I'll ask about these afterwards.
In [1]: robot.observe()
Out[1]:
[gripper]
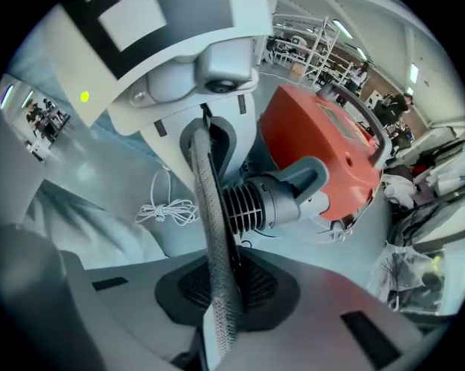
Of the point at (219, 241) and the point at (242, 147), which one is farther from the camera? The point at (242, 147)
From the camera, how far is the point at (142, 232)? Around 293 millimetres
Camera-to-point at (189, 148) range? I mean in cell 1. Around 114 millimetres
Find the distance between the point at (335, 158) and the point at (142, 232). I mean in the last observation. Around 479 millimetres
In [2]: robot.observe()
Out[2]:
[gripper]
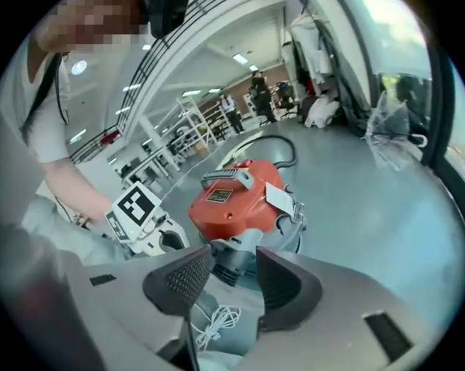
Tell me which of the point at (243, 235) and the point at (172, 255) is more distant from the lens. The point at (243, 235)
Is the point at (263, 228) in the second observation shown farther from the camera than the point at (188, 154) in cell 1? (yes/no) Yes
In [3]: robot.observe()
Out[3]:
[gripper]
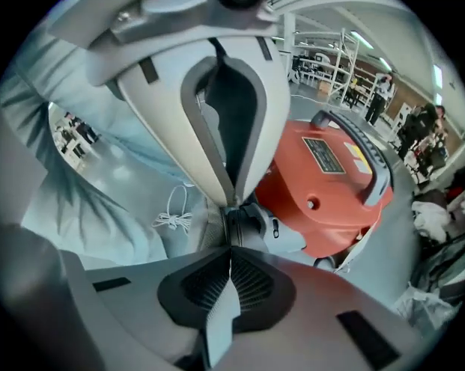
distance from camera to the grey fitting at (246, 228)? Around 126 millimetres
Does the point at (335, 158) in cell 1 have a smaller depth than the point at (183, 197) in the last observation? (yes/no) Yes
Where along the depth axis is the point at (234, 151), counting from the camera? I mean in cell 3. Around 101 millimetres
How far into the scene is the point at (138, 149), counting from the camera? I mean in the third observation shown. Around 265 millimetres
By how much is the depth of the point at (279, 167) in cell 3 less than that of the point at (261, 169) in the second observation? 145 millimetres
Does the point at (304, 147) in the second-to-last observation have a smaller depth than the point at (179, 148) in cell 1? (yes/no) No
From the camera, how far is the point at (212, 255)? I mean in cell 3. Around 67 millimetres
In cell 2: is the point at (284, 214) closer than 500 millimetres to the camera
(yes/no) Yes
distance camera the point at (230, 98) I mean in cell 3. Around 87 millimetres
